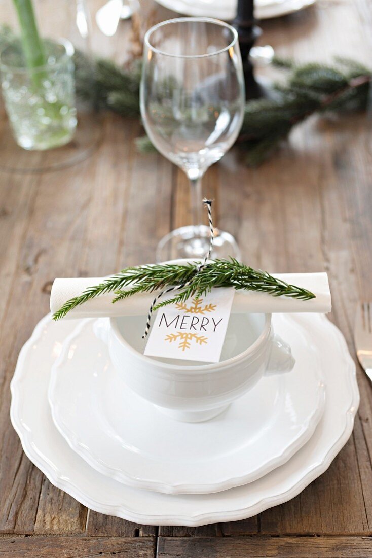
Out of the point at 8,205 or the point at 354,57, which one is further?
the point at 354,57

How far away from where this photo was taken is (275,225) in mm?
881

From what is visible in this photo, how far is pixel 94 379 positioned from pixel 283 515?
0.70ft

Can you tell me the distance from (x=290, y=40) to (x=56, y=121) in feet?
1.78

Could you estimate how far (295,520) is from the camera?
1.66ft

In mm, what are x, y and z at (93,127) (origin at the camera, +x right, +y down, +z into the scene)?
(-170, -277, 1092)

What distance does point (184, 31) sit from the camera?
789 millimetres

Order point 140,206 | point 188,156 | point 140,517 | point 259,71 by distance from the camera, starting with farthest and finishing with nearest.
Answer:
point 259,71 → point 140,206 → point 188,156 → point 140,517

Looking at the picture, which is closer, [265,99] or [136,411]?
[136,411]

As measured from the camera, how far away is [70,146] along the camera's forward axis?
1053 millimetres

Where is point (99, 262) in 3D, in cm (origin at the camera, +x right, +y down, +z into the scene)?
(-12, -2, 82)

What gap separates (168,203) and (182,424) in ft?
1.53

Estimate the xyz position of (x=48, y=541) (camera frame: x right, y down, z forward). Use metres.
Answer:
(-0.12, 0.22, 0.50)

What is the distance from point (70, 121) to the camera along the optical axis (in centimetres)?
106

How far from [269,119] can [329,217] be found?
8.7 inches

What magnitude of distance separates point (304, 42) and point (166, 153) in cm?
62

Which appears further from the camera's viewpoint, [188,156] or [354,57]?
[354,57]

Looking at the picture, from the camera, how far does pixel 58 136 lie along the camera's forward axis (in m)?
1.05

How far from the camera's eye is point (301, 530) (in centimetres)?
50

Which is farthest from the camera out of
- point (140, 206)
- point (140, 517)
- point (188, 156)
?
point (140, 206)

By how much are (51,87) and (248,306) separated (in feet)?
2.24

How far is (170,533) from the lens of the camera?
500mm

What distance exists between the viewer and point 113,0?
1373 millimetres
